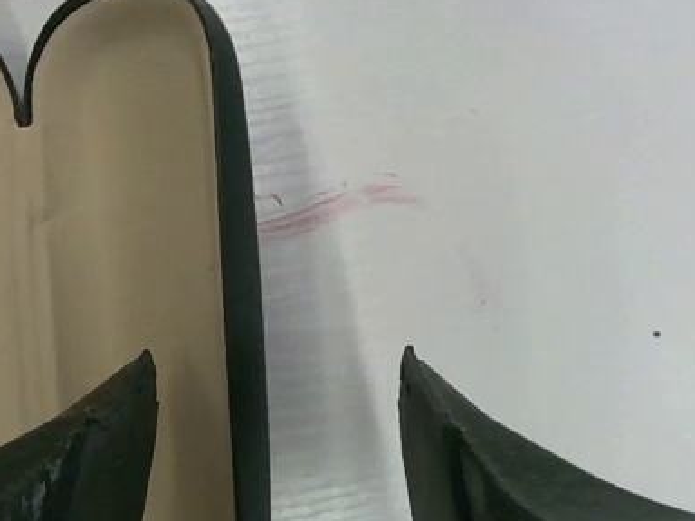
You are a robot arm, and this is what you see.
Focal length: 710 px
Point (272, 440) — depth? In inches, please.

Close to 7.2 inches.

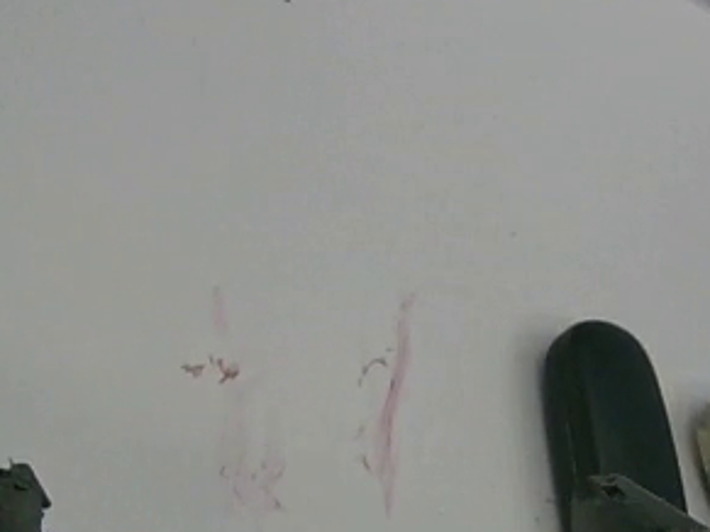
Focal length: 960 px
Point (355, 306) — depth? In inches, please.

Close to 17.9 inches.

